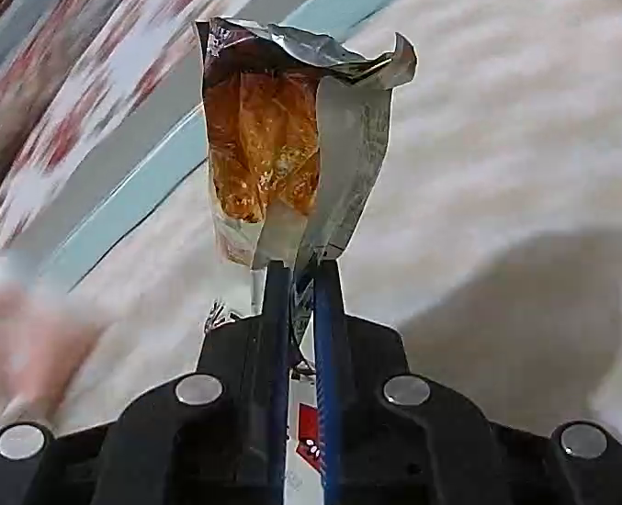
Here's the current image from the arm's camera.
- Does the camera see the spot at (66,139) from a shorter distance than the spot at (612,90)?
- No.
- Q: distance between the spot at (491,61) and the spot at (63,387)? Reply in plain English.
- Measured point to point, the spot at (491,61) and the spot at (63,387) are 27.8 cm apart.
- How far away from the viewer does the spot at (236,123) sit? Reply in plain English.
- Looking through the camera, the spot at (236,123) is about 11.7 cm away.
